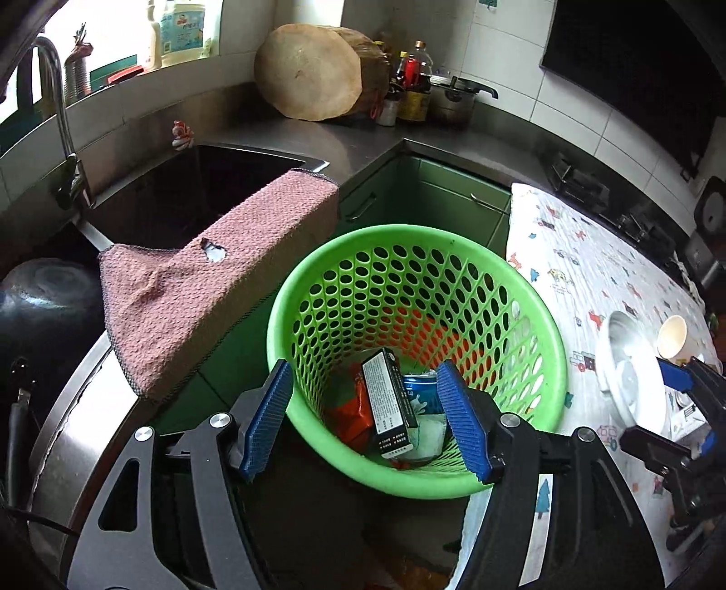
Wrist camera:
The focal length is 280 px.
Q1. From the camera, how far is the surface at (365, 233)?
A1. ~28.9 cm

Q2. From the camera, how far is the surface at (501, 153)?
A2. ~73.5 cm

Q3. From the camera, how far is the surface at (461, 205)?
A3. ~71.1 cm

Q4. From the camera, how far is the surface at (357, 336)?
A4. ~39.5 cm

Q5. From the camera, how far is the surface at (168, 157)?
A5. ~46.1 cm

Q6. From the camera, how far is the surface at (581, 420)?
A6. ~18.2 cm

